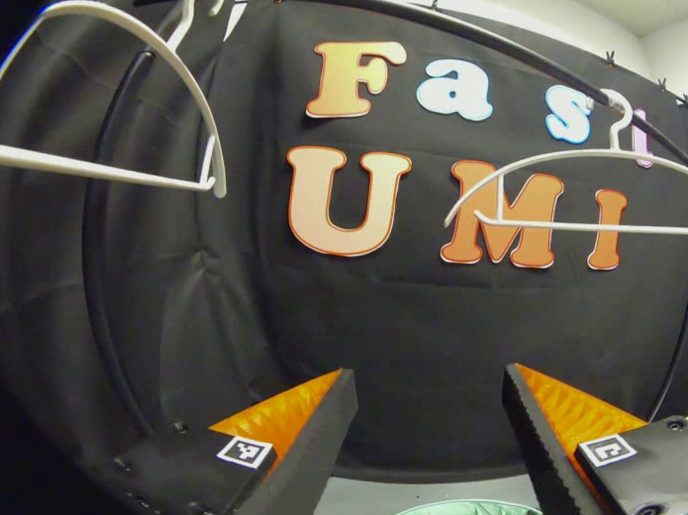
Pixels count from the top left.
* **the spot at pixel 365,208 distance from viewpoint:** 76.5cm
* **the spot at pixel 662,289 distance from viewpoint:** 65.1cm
* **the spot at pixel 320,313 distance from viewpoint:** 79.1cm
* **the spot at pixel 273,335 distance from viewpoint:** 85.0cm
* **the spot at pixel 570,184 distance from viewpoint:** 69.7cm
* **the spot at pixel 294,91 distance from viewpoint:** 75.8cm
